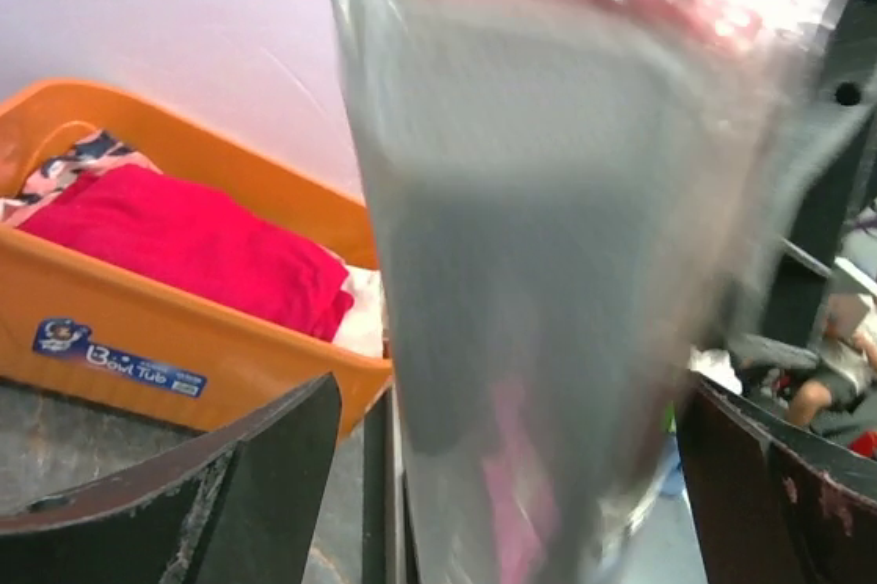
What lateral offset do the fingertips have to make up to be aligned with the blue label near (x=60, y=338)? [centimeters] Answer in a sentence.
The left/right gap between the gripper fingers and the blue label near (x=60, y=338) measures 32.9 cm to the left.

